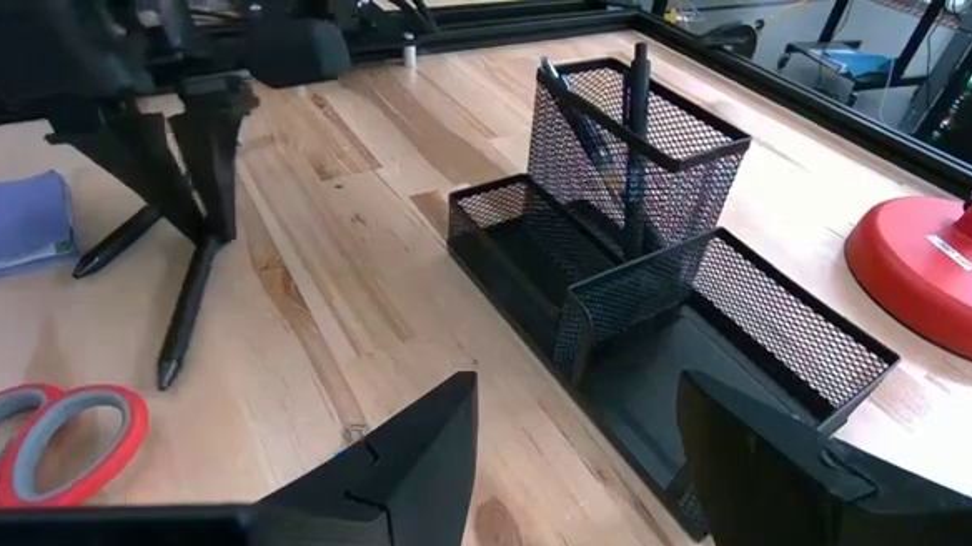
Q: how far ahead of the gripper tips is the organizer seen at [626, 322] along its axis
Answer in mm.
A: 163 mm
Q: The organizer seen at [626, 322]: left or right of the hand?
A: Right
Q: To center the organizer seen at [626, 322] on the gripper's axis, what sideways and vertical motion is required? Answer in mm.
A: Right: 37 mm / down: 54 mm
